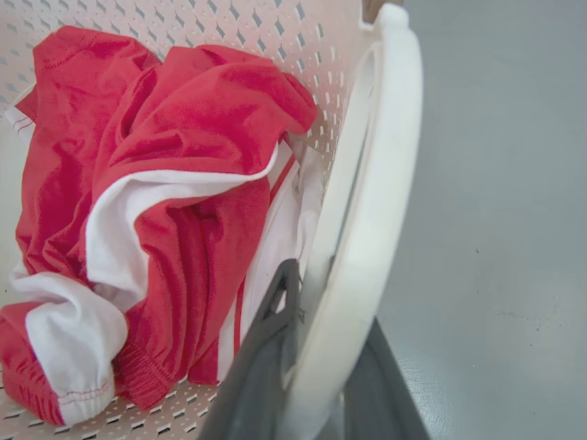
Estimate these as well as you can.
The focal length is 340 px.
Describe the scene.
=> A pale basket with small holes holds crumpled red and white clothing. Its thick rim curves down the middle of the view, with dark gripper fingers near the bottom. A plain grey surface fills the right side.
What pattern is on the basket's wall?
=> Rows of small holes
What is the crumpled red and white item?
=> Clothing
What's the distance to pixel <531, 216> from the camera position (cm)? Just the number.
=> 28.4
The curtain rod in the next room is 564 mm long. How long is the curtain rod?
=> 564 mm
